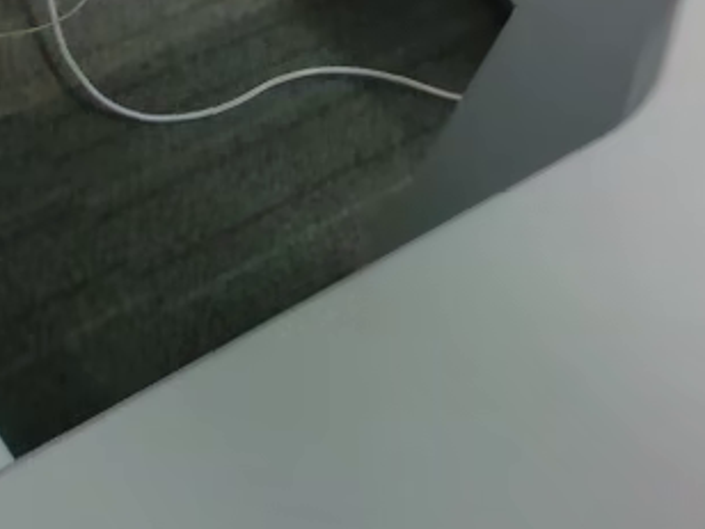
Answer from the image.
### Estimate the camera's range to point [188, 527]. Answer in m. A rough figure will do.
0.21

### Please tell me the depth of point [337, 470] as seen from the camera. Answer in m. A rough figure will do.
0.23

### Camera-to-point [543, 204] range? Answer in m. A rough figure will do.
0.27

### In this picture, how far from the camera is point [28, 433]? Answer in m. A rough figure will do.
1.02

